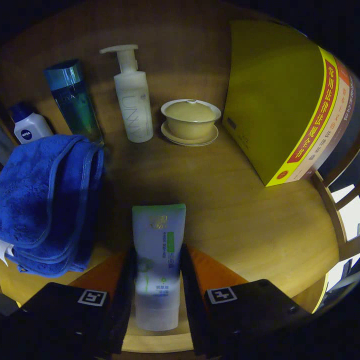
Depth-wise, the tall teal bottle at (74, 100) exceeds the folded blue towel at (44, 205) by 2.9 in.
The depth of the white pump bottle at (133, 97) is 8.0 in.
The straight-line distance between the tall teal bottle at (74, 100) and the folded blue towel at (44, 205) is 7.2 in.
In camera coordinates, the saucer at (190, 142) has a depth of 10.5 in.
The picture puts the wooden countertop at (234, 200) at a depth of 8.3 in.
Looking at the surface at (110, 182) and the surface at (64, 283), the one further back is the surface at (110, 182).
